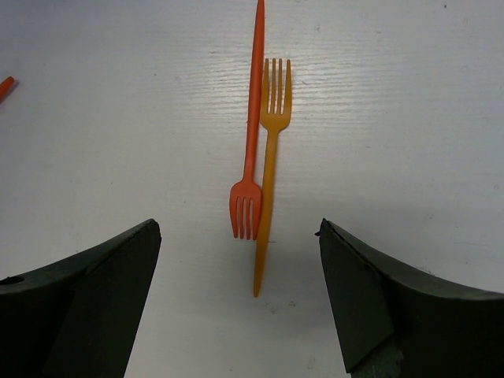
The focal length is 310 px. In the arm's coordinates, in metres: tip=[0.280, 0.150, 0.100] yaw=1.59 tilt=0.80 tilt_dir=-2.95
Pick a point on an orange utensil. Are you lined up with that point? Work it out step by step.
Orange utensil: pixel (246, 192)
Where the gripper would land if lowered vertically: (262, 205)
Gap right in the image ≈ -0.012 m
Gap up in the image ≈ 0.010 m
Image right, in the arm's axes = (cos(yaw), sin(yaw)) = (cos(1.59), sin(1.59)) = (-0.019, 1.000)
Image up, in the arm's axes = (-sin(yaw), cos(yaw)) = (-1.000, -0.019)
Move = gap right * image right + gap up * image up = -0.012 * (-0.019, 1.000) + 0.010 * (-1.000, -0.019) = (-0.010, -0.012) m
Target = tip + move = (0.280, 0.150) + (-0.010, -0.012) = (0.270, 0.138) m
Length of the move = sqrt((-0.010)^2 + (-0.012)^2) = 0.016 m
Lined up (within 0.02 m)? 0.016 < 0.02, so yes
